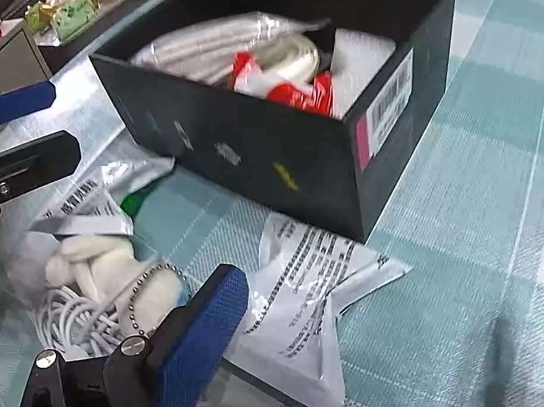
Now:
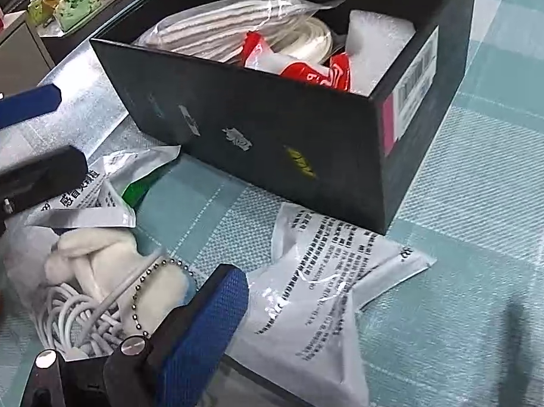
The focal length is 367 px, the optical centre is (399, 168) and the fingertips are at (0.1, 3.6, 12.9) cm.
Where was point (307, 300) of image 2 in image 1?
[291, 304]
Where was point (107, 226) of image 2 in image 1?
[106, 232]
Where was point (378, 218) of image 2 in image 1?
[357, 229]
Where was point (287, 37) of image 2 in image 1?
[276, 55]
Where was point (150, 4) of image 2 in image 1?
[145, 22]
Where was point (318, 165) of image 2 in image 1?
[301, 179]
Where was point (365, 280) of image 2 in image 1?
[344, 285]
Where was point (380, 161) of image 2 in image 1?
[356, 177]
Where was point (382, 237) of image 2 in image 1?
[361, 246]
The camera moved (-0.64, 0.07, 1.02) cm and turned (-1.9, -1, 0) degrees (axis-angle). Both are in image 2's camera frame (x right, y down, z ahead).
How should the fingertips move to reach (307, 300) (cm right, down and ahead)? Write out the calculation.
Same point in image 1: (291, 304)
Lens distortion: too large to triangulate
Depth by eye ≈ 12.3 cm
Right of the camera ≈ -3.3 cm
Down from the camera ≈ 4.8 cm
From the fingertips = (right, down, depth) − fingertips = (-3.3, 4.8, 12.3) − (0.1, 3.6, 12.9) = (-3.4, 1.2, -0.6) cm
Between the fingers? maybe
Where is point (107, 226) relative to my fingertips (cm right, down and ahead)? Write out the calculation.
Same point in image 1: (106, 232)
Lens distortion: too large to triangulate
Depth by eye ≈ 11.5 cm
Right of the camera ≈ -12.2 cm
Down from the camera ≈ 2.4 cm
From the fingertips = (right, down, depth) − fingertips = (-12.2, 2.4, 11.5) − (0.1, 3.6, 12.9) = (-12.3, -1.2, -1.4) cm
Between the fingers? no
